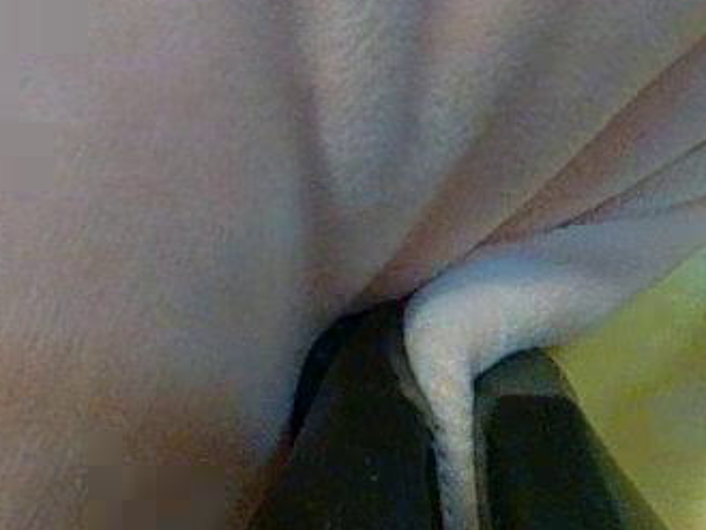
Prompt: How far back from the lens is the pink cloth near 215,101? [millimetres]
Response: 66 mm

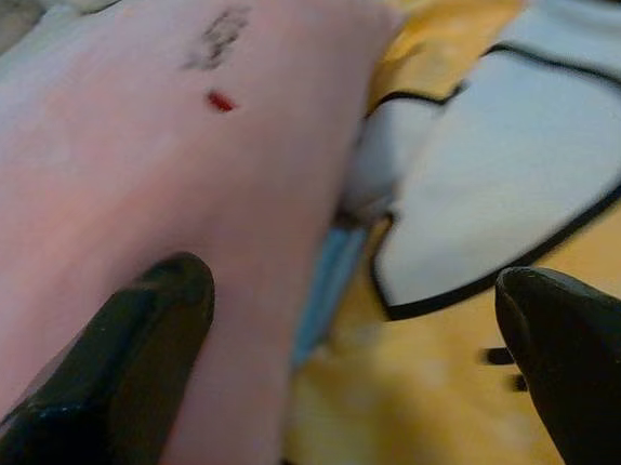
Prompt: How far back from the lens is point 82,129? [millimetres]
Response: 138 mm

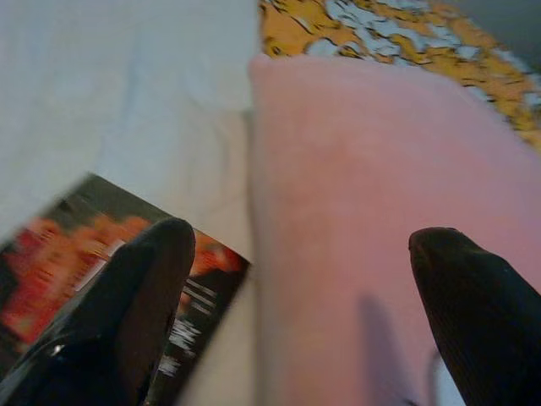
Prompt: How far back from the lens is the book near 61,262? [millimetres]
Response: 214 mm

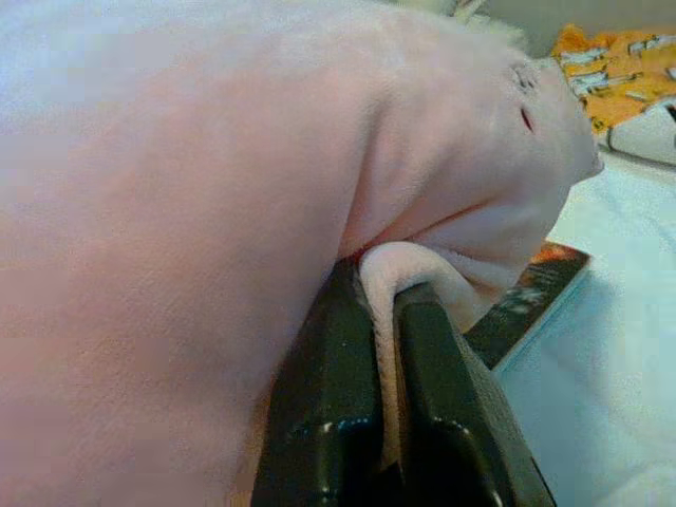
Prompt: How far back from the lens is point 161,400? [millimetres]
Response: 65 mm

